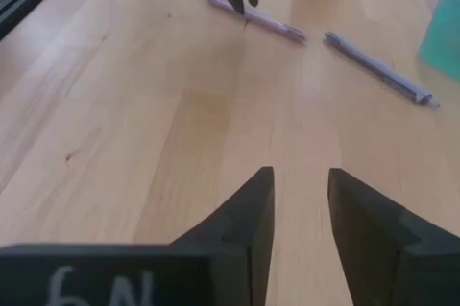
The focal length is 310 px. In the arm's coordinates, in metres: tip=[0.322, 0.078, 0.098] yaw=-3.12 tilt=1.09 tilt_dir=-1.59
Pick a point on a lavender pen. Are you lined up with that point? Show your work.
Lavender pen: at (292, 33)
Where the gripper would land if lowered straight down: (272, 285)
Offset right in the picture ≈ 0.020 m
Offset up in the picture ≈ 0.266 m
Picture right, in the arm's axes = (cos(yaw), sin(yaw)) = (cos(-3.12), sin(-3.12)) = (-1.000, -0.022)
Picture up, in the arm's axes = (-sin(yaw), cos(yaw)) = (0.022, -1.000)
Move = offset right × picture right + offset up × picture up = 0.020 × (-1.000, -0.022) + 0.266 × (0.022, -1.000) = (-0.014, -0.266) m
New position = tip + move = (0.322, 0.078) + (-0.014, -0.266) = (0.308, -0.188) m
Distance to move = √((-0.014)² + (-0.266)²) = 0.266 m
Lined up (within 0.02 m)? 0.266 ≥ 0.02, so no
